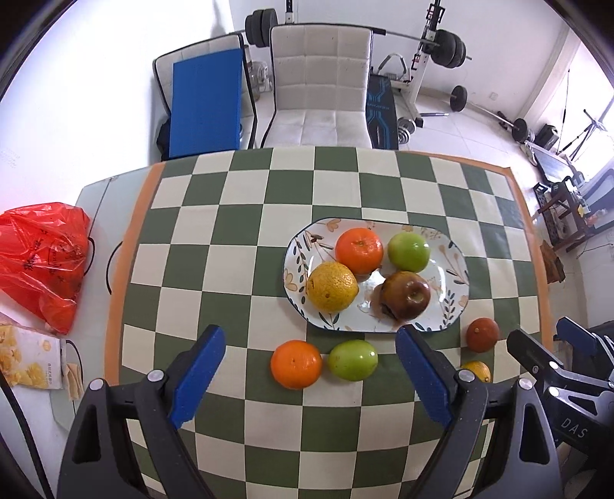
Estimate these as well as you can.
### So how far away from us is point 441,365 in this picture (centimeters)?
Approximately 7.6cm

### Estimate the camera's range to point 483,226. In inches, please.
Approximately 13.9in

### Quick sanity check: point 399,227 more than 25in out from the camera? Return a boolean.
False

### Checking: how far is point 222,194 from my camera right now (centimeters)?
Approximately 37.5cm

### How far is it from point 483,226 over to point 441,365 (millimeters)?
Approximately 404mm

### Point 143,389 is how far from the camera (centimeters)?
Approximately 6.0cm

